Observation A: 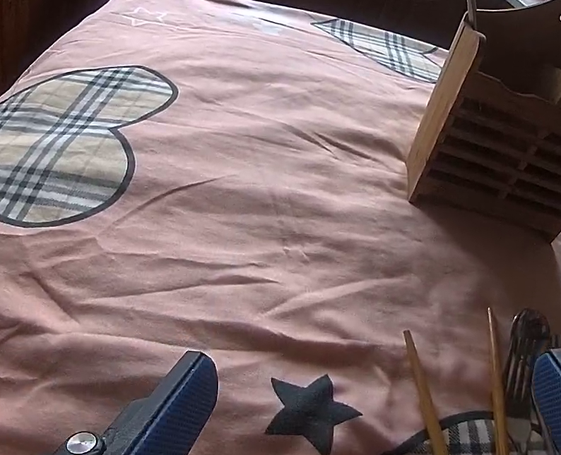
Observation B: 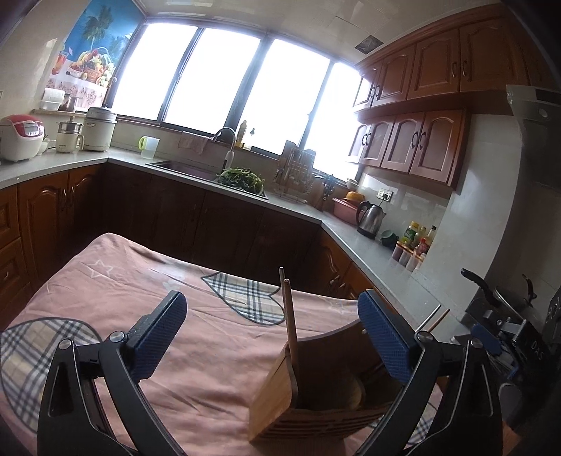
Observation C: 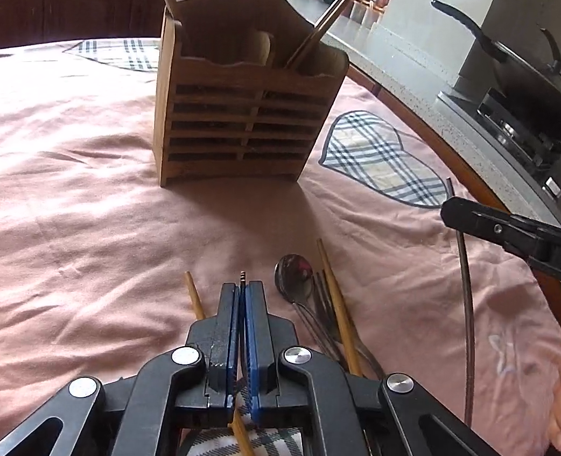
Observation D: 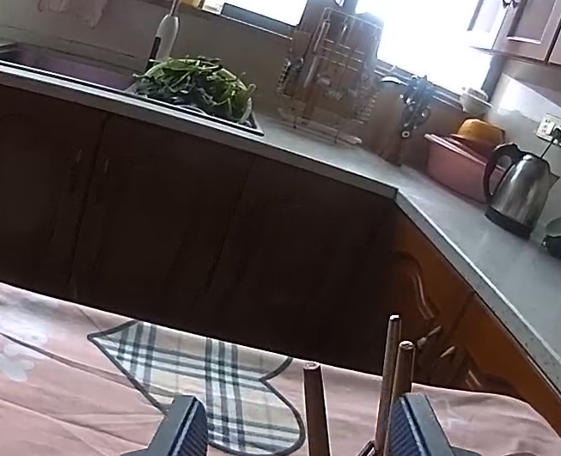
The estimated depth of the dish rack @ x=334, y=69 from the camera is 154.0 cm.
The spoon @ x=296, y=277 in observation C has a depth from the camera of 23.7 cm.
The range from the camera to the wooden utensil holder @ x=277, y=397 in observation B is 15.5 cm.
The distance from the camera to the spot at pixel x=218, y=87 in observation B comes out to 162.5 cm.
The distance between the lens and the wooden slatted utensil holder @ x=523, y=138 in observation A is 26.6 cm.
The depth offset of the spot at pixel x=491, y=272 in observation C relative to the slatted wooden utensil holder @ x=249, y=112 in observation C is 7.5 cm.
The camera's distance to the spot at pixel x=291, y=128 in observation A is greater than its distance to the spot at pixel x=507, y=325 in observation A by 10.6 cm.
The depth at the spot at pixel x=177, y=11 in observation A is 50.1 cm.
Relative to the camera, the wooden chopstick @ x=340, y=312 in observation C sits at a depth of 23.1 cm.
